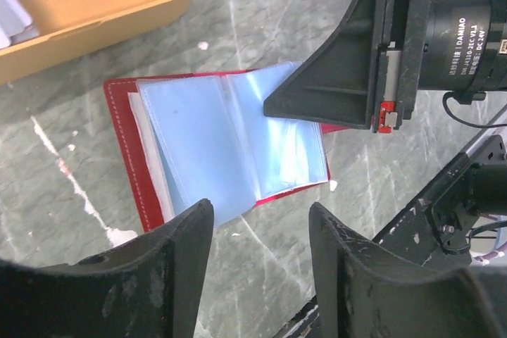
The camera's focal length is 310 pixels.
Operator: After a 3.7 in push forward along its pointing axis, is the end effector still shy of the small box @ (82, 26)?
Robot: no
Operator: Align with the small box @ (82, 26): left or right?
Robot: left
